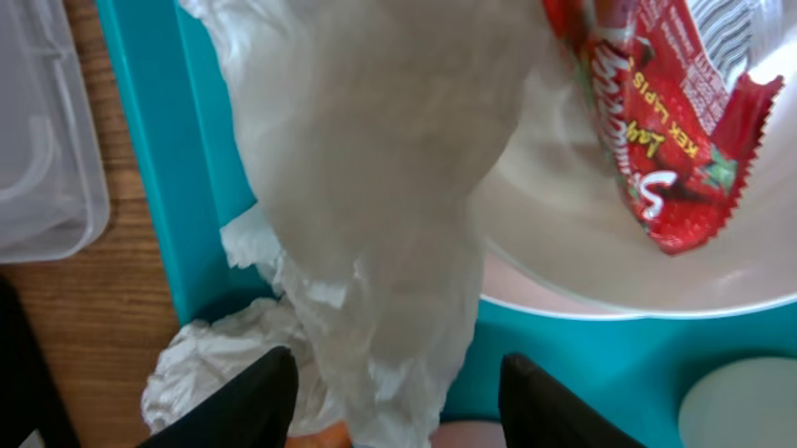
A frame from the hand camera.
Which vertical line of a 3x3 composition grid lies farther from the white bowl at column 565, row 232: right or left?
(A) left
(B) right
A
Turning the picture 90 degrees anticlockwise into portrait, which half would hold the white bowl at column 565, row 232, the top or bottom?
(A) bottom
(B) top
B
